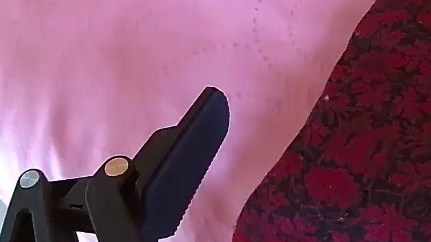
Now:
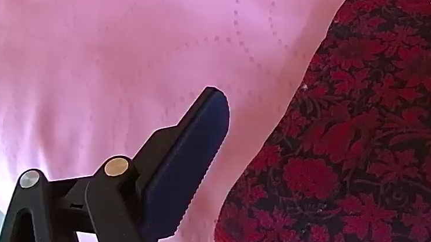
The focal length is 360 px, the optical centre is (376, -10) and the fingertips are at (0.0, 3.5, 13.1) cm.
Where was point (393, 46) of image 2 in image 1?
[414, 61]
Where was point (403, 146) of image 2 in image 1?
[423, 158]
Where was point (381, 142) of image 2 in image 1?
[403, 154]
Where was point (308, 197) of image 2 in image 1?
[330, 205]
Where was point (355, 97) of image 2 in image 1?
[377, 109]
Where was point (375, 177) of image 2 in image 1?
[396, 187]
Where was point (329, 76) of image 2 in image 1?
[350, 88]
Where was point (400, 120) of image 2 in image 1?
[421, 133]
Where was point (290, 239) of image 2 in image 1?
out of view
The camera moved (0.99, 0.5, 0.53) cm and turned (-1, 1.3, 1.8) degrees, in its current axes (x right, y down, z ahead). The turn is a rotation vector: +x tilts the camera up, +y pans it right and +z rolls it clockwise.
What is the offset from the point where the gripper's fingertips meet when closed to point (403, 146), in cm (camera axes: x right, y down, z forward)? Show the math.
Match in image 1: (423, 158)
Lens distortion: too large to triangulate
Estimated depth ≈ 17.5 cm
Right of the camera ≈ 1.4 cm
Down from the camera ≈ 8.1 cm
Offset = (right, down, depth) − fingertips = (1.4, 8.1, 17.5) − (0.0, 3.5, 13.1) = (1.4, 4.6, 4.4) cm
Between the fingers? no
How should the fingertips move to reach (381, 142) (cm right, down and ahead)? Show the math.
Match in image 1: (403, 154)
Lens distortion: large, but it mostly cancels out here
Corrected for the turn = (403, 154) rotated by (1, -1.3, -1.8) degrees = (400, 145)
Shift in x = 400 − 381 = 19 px
Pixels from centre = 400 − 376 = 24 px
Depth = (focal length × move right − pixels from centre × move ahead) / shift = (360 × 0.99 − 24 × 0.53) / 19 = (356.4 − 12.72) / 19 = 343.68 / 19 = 18.1 cm
Right of the camera ≈ 0.3 cm
Down from the camera ≈ 8.1 cm
Offset = (right, down, depth) − fingertips = (0.3, 8.1, 18.1) − (0.0, 3.5, 13.1) = (0.3, 4.6, 5.0) cm
Between the fingers? no
